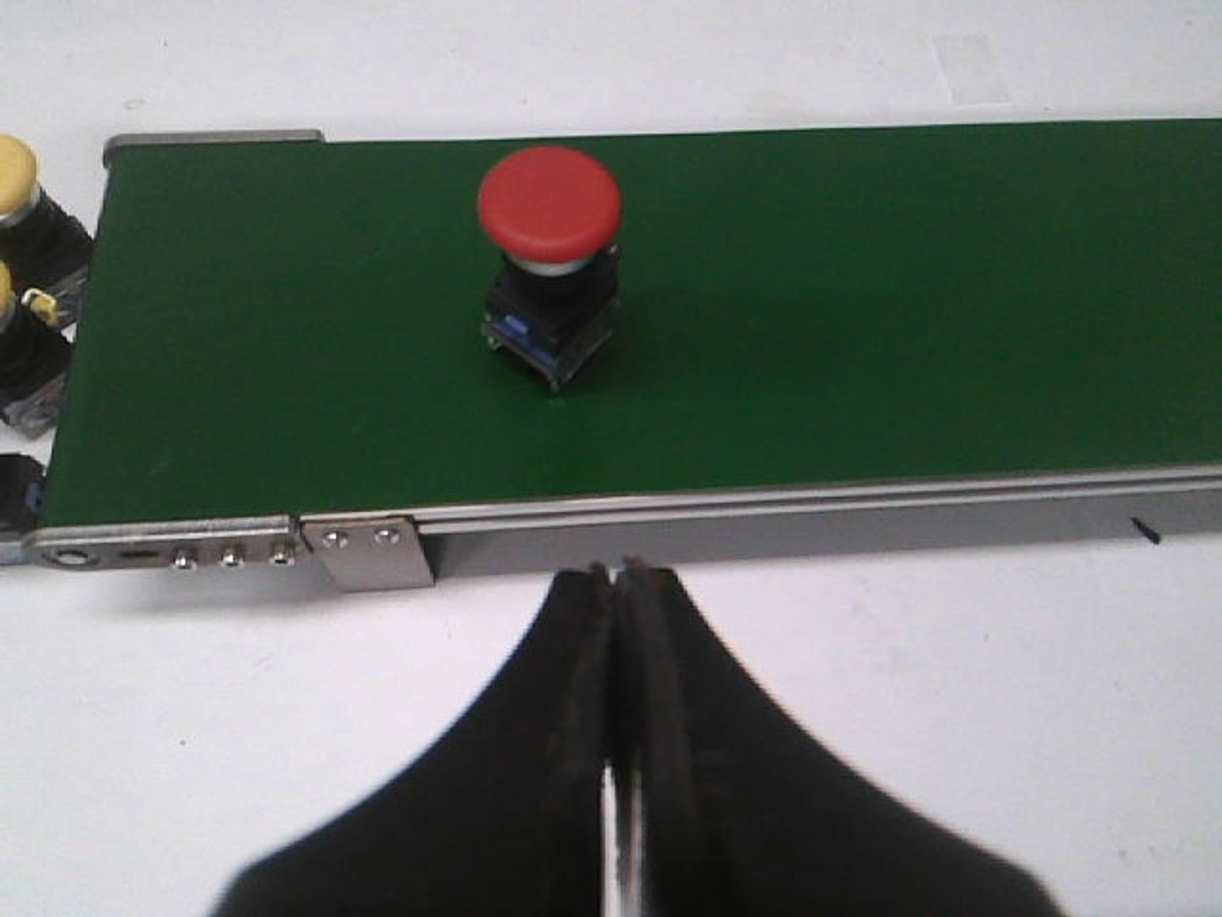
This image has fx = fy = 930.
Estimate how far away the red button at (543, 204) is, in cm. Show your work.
Real span ≈ 3.8 cm
Edge pixels: (478, 204), (619, 204)
Span in the image = 619 - 478 = 141 px
Depth = focal length × real span / span in the image = 930 × 3.8 / 141 = 25.1 cm
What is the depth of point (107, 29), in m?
0.47
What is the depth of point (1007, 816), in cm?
32.3
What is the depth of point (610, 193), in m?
0.26
